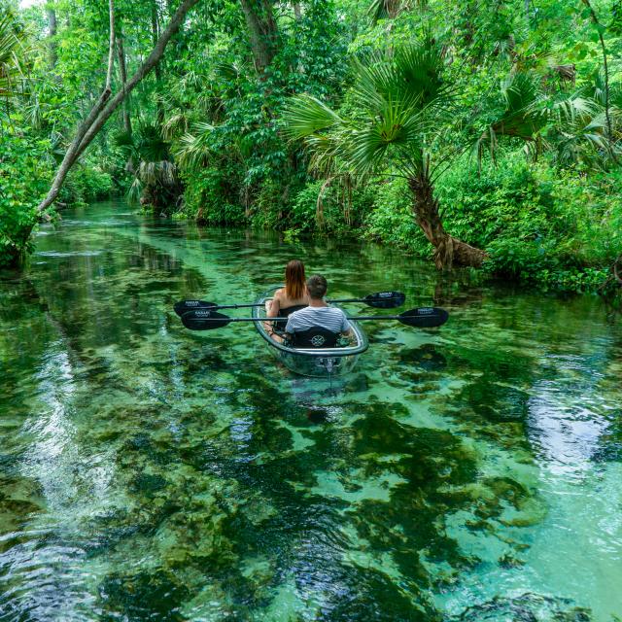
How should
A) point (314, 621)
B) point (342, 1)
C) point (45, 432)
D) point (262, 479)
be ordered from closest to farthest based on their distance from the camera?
point (314, 621) → point (262, 479) → point (45, 432) → point (342, 1)

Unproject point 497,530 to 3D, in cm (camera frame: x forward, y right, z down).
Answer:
(315, 113, 134)

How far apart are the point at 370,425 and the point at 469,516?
1389mm

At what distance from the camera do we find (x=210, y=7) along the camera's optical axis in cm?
1202

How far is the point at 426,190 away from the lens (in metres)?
9.52

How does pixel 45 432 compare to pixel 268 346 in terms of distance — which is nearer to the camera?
pixel 45 432

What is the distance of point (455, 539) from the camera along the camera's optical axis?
3.06m

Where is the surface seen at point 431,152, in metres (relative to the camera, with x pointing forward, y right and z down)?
(9.88, 2.32, -3.04)

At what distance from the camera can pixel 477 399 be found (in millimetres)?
5008

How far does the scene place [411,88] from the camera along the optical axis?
25.8 ft

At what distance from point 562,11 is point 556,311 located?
4144 mm

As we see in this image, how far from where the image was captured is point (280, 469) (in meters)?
3.85

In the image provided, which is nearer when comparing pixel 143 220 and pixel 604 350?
pixel 604 350

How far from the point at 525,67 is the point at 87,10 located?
8.66 metres

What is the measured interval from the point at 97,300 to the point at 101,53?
6.44 m

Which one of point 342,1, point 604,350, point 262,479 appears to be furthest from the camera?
point 342,1

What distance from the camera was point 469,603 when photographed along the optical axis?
8.57ft

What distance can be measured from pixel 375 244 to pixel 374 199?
1496mm

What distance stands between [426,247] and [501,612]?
1035cm

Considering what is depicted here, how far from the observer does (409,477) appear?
371 centimetres

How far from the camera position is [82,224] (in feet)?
76.6

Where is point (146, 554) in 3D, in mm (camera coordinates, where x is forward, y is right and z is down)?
(2953, -942, 1393)

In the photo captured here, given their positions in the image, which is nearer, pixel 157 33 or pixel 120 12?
pixel 120 12
